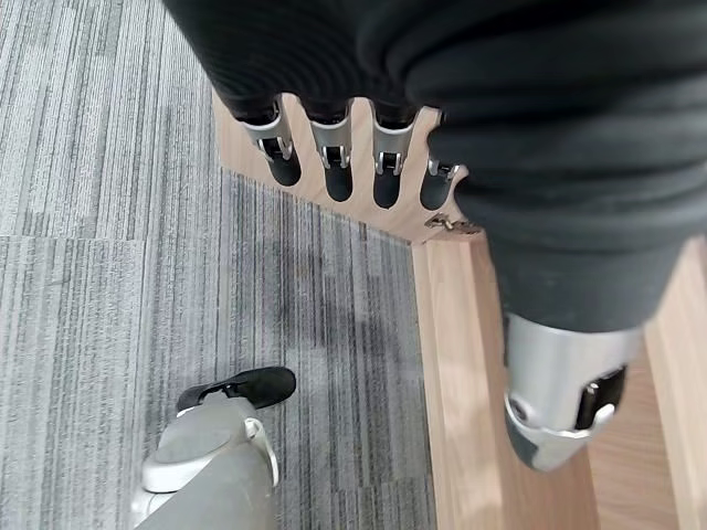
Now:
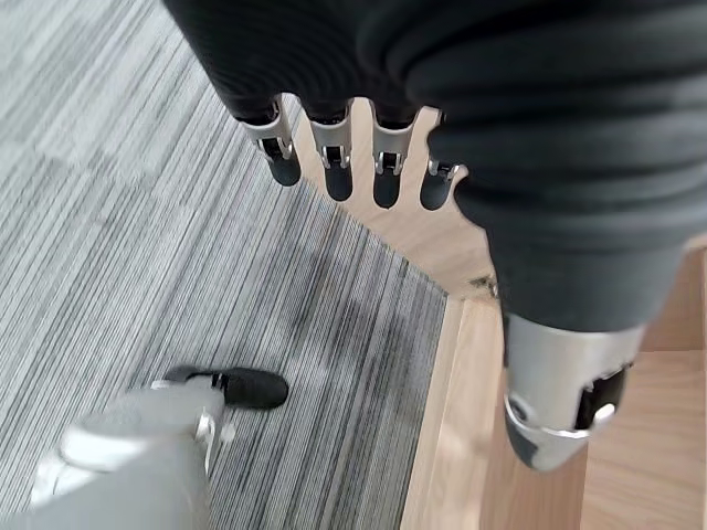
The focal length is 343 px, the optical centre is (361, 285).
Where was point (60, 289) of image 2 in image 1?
[45, 359]
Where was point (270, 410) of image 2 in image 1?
[284, 399]
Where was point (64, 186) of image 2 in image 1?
[6, 259]
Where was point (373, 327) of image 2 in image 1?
[353, 294]
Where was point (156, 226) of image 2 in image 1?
[113, 269]
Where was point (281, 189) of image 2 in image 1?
[222, 192]
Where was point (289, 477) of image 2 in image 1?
[323, 451]
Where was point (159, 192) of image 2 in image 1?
[103, 235]
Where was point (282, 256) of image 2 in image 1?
[245, 257]
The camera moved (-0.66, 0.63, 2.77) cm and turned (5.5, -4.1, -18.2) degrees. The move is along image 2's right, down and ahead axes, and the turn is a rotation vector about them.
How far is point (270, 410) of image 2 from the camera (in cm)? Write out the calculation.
Match in image 1: (284, 399)
Lens distortion: small
Without the rotation = (284, 399) rotated by (-5.5, 4.1, 18.2) degrees = (270, 407)
Parallax in y = 407 - 410 = -3 px, too small to triangulate
Depth by eye ≈ 55.8 cm
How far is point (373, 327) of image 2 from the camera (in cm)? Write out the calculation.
Match in image 1: (353, 294)
Lens distortion: small
Without the rotation = (353, 294) rotated by (-5.5, 4.1, 18.2) degrees = (370, 328)
Parallax in x = 370 - 373 = -3 px, too small to triangulate
Depth by eye ≈ 65.3 cm
